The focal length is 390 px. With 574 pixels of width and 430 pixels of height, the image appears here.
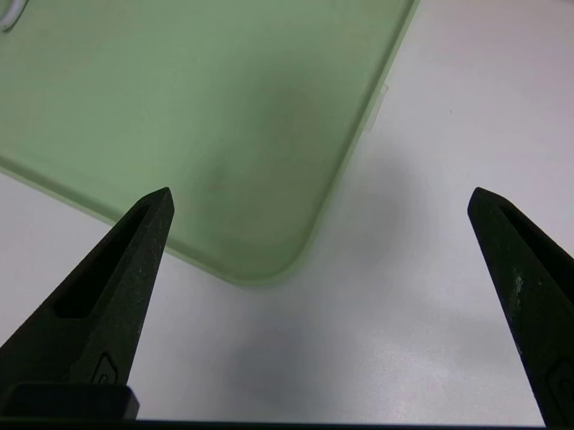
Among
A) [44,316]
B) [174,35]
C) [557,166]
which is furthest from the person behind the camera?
[174,35]

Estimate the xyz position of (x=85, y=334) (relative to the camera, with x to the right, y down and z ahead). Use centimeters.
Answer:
(-3.6, 2.1, 6.8)

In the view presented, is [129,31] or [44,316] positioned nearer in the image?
[44,316]

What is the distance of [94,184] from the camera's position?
23.6 cm

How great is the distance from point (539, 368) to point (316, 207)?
15.1 cm

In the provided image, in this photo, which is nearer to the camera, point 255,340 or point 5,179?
point 255,340

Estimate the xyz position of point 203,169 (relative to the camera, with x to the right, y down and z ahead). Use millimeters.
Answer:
(-50, -27, 231)

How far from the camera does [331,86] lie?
0.230 metres

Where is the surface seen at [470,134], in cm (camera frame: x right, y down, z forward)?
(10.4, -4.6, 21.9)

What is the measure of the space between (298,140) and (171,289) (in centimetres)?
11.4

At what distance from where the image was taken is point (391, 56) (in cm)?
22.8

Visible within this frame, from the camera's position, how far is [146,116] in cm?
23.9

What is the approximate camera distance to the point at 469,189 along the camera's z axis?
21.5cm

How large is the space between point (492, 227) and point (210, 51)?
0.661 ft

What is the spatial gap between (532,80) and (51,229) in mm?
298

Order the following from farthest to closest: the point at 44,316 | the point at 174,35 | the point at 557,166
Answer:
the point at 174,35, the point at 557,166, the point at 44,316

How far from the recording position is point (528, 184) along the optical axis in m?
0.212

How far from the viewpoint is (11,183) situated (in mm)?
244

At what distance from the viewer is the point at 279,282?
219 mm

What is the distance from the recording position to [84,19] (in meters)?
0.252

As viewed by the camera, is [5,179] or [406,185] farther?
[5,179]

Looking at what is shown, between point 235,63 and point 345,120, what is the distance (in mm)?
77

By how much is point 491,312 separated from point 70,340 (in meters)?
0.204
